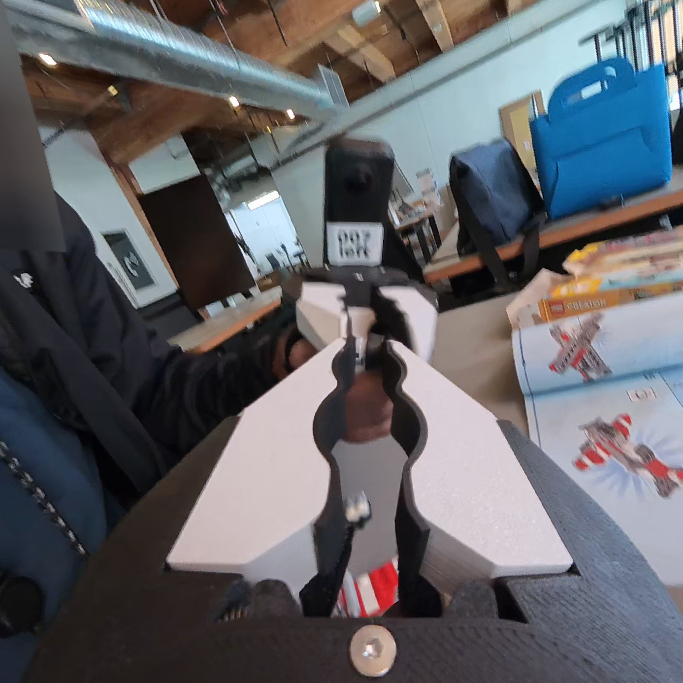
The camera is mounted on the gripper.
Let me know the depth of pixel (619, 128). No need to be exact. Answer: 96 centimetres.
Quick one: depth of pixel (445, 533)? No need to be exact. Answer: 6 centimetres.
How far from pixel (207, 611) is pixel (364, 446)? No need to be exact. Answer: 33 centimetres.
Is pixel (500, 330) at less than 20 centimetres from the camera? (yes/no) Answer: No.
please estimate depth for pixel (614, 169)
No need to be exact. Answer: 99 centimetres.
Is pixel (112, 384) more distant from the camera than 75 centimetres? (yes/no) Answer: No.
